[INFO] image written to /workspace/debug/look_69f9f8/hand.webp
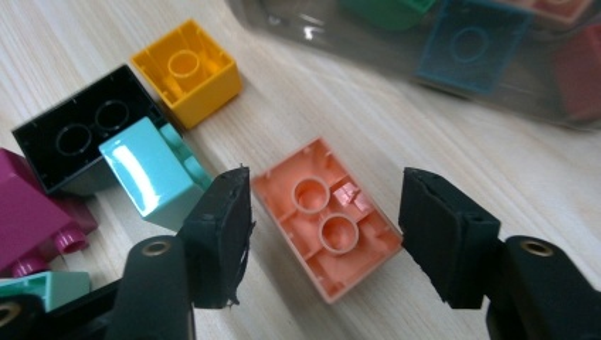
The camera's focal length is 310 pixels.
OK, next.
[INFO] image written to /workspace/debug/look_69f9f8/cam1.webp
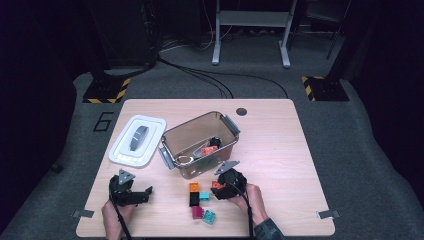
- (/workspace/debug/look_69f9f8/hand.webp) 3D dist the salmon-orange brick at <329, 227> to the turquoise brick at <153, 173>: 6.1 cm
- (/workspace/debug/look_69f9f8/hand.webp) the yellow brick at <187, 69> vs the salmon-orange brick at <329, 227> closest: The salmon-orange brick
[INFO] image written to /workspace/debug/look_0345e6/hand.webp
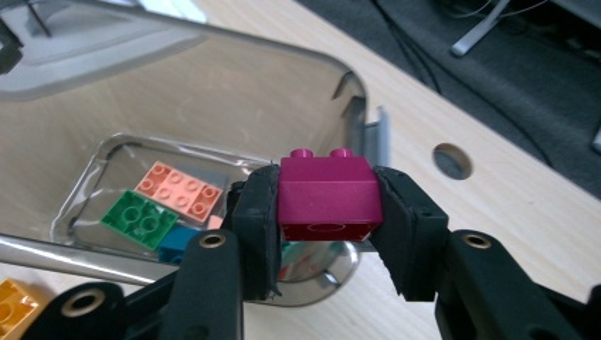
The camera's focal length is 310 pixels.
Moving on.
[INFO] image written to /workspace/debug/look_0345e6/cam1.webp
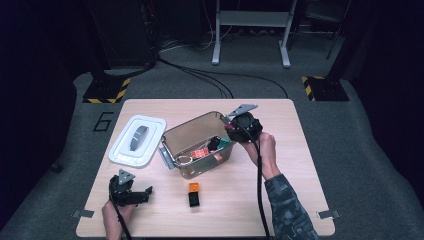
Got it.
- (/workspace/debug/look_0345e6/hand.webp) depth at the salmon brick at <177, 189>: 25.8 cm
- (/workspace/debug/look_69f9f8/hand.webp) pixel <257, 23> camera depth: 15.2 cm
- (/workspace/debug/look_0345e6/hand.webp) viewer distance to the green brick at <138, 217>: 23.7 cm
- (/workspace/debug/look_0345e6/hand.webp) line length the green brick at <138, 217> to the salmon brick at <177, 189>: 3.7 cm
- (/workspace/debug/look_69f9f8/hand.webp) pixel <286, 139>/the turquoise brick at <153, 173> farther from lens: Pixel <286, 139>
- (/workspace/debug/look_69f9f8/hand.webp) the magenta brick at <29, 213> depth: 10.4 cm
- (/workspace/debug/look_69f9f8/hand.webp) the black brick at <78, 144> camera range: 11.6 cm
